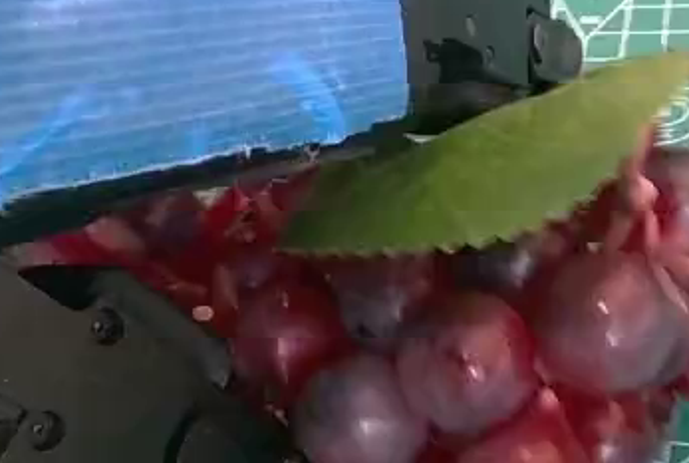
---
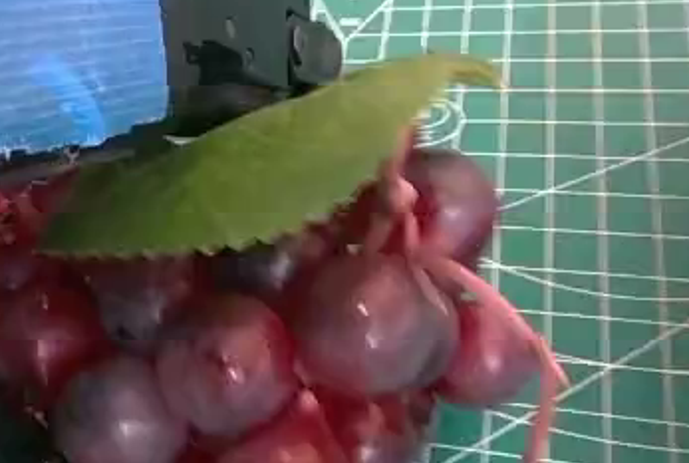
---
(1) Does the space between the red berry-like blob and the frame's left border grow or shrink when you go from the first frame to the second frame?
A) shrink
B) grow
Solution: A) shrink
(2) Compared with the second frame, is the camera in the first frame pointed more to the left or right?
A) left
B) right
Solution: A) left
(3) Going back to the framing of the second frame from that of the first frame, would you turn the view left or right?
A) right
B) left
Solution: A) right
